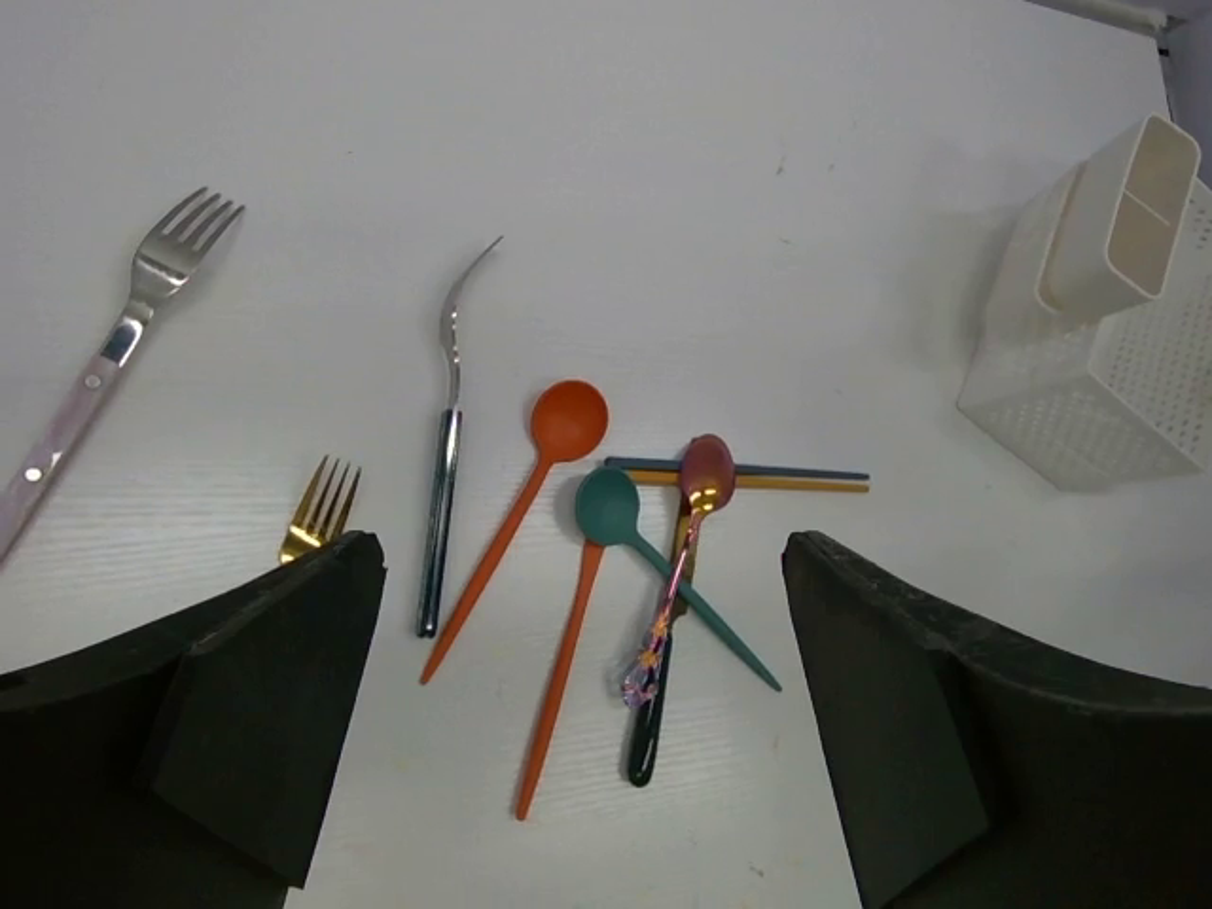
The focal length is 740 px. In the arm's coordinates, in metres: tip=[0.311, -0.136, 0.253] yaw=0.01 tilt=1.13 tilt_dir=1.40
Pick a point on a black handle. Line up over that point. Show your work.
Black handle: pixel (646, 733)
Where the gripper would land: (425, 592)
Offset right in the picture: about 0.120 m
Offset up in the picture: about -0.073 m
Picture right, in the arm's axes = (cos(yaw), sin(yaw)) = (cos(0.01), sin(0.01)) = (1.000, 0.010)
Picture up, in the arm's axes = (-sin(yaw), cos(yaw)) = (-0.010, 1.000)
Move = offset right * picture right + offset up * picture up = 0.120 * (1.000, 0.010) + (-0.073) * (-0.010, 1.000) = (0.121, -0.072) m
New position = tip + move = (0.311, -0.136) + (0.121, -0.072) = (0.432, -0.208) m
Distance to move = sqrt(0.121^2 + (-0.072)^2) = 0.141 m
Lined up before moving (within 0.02 m)? 0.141 >= 0.02, so no
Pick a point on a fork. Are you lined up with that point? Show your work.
Fork: pixel (175, 247)
Where the gripper would land: (425, 592)
Offset right in the picture: about -0.126 m
Offset up in the picture: about 0.160 m
Picture right, in the arm's axes = (cos(yaw), sin(yaw)) = (cos(0.01), sin(0.01)) = (1.000, 0.010)
Picture up, in the arm's axes = (-sin(yaw), cos(yaw)) = (-0.010, 1.000)
Move = offset right * picture right + offset up * picture up = -0.126 * (1.000, 0.010) + 0.160 * (-0.010, 1.000) = (-0.128, 0.159) m
New position = tip + move = (0.311, -0.136) + (-0.128, 0.159) = (0.183, 0.023) m
Distance to move = sqrt((-0.128)^2 + 0.159^2) = 0.204 m
Lined up (within 0.02 m)? 0.204 >= 0.02, so no
